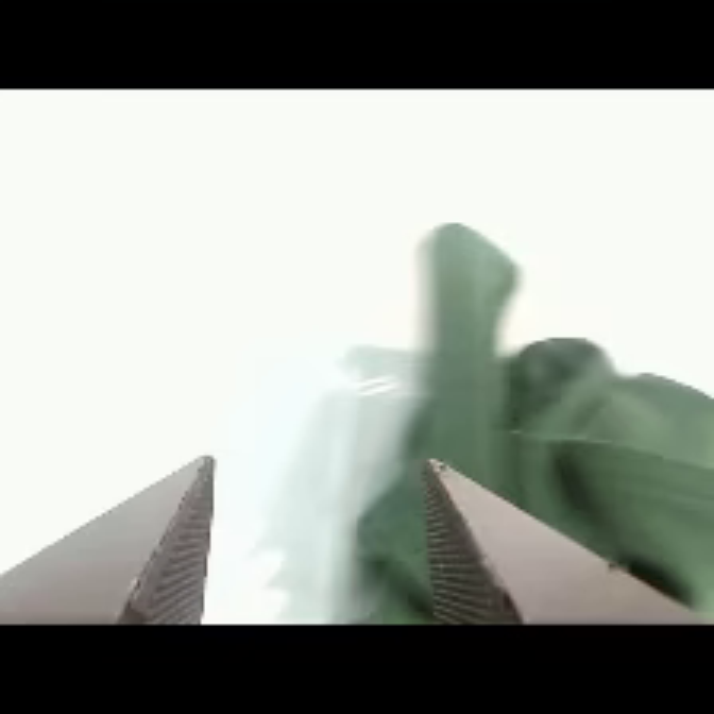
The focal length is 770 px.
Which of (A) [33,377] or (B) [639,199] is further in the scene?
(B) [639,199]

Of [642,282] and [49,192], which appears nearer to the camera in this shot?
[49,192]

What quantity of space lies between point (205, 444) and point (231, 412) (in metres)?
0.016

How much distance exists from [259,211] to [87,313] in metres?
0.079

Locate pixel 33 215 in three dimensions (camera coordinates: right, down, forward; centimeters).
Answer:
(-10.4, -5.4, 26.7)

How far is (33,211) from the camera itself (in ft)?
0.876

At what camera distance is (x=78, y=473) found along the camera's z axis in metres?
0.282

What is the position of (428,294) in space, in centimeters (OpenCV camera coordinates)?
(4.4, -3.4, 35.2)

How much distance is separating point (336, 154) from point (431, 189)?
0.167 ft

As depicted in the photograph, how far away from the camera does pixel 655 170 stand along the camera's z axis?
1.366 ft

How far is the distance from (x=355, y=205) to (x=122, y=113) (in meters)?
0.102

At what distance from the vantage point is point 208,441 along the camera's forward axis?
1.005 ft

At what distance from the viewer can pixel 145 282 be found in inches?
11.35

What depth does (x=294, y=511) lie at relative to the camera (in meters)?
0.330

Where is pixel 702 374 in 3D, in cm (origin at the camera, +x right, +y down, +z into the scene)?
(21.9, 0.3, 45.4)

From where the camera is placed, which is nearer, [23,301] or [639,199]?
[23,301]

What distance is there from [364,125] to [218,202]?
0.076 meters

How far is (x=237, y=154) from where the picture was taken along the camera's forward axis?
0.302 m

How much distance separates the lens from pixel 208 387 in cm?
30.5

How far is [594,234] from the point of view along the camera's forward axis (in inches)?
15.69

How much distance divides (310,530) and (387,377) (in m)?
0.076
